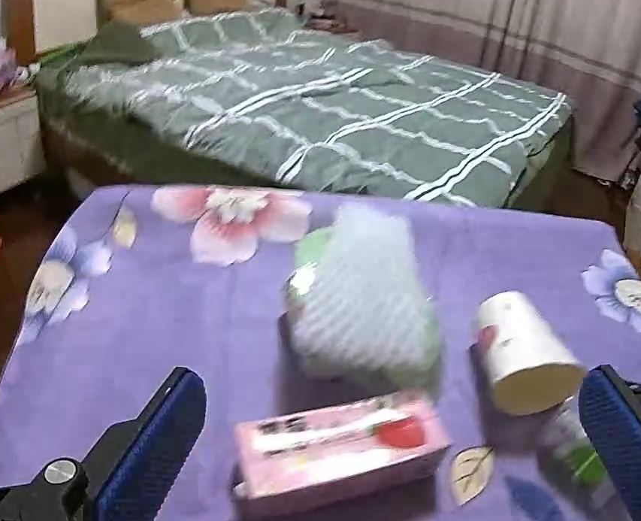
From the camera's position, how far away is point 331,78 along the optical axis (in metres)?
1.62

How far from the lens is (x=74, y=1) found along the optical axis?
5.877 ft

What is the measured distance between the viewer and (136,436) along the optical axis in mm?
86

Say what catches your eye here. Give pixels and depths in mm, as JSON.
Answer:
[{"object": "carton", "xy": [343, 448], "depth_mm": 253}]

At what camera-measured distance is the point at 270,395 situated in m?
0.33

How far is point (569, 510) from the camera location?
0.825ft

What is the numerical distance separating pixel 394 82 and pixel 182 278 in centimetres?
156.4

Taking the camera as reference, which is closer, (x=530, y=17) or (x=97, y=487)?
(x=97, y=487)

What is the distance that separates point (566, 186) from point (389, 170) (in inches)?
83.77

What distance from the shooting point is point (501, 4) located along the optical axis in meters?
2.66

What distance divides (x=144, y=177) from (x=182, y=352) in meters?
1.12

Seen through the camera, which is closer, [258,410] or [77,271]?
[258,410]

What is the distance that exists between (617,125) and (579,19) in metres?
0.77

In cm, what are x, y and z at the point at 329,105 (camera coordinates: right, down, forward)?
(2.0, -48.3, 139.5)

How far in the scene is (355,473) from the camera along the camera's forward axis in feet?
0.79

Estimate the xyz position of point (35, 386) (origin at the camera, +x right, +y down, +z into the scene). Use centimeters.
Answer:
(-22.2, 9.5, 29.7)

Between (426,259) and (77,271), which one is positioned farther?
(426,259)

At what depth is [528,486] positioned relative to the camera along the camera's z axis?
0.885 feet
